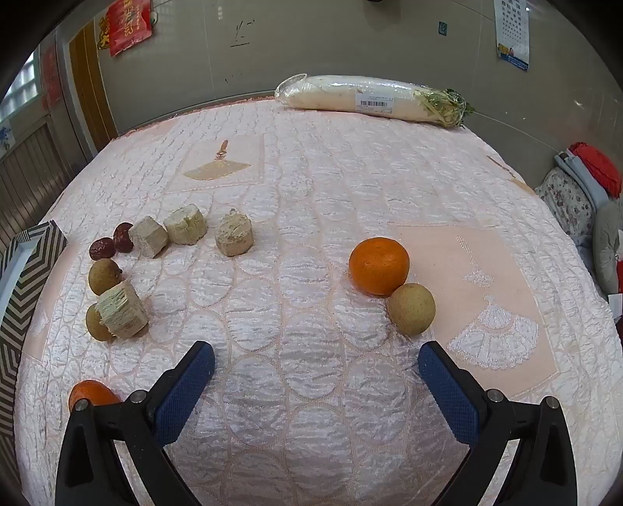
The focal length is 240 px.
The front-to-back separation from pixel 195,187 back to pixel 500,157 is 6.6 cm.
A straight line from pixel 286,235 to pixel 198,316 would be 7.6 cm long.
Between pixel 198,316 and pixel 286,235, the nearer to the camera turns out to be pixel 198,316.
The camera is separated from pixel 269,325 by 11.9 cm.
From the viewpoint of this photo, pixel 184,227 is 14.5 cm away.
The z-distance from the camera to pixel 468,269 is 13.9 cm.
